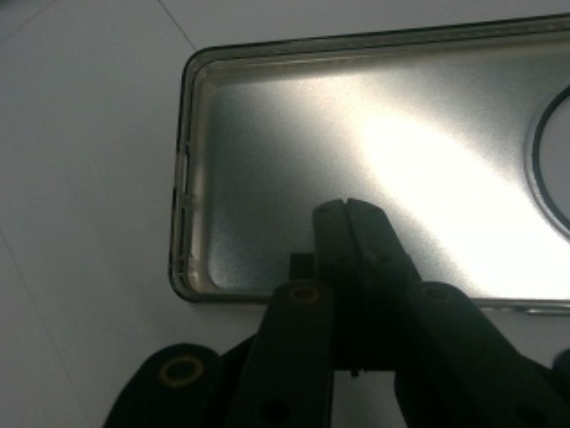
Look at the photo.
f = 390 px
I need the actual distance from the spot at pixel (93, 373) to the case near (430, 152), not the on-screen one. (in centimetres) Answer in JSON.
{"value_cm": 12.4}
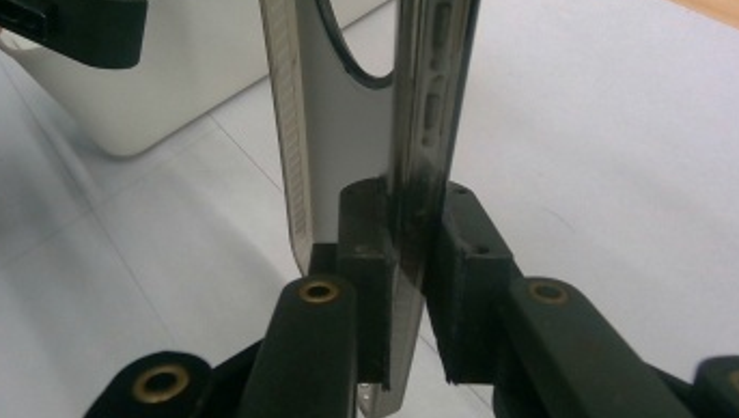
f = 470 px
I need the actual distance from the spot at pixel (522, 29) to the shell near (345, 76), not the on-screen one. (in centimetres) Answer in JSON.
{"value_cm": 27.8}
